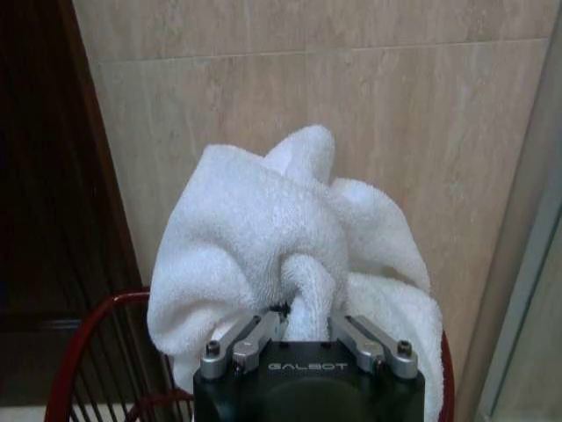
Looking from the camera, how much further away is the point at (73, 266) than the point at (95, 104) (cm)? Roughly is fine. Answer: 21 cm
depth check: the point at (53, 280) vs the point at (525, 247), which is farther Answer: the point at (53, 280)
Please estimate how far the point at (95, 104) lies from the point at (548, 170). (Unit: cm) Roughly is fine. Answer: 52 cm
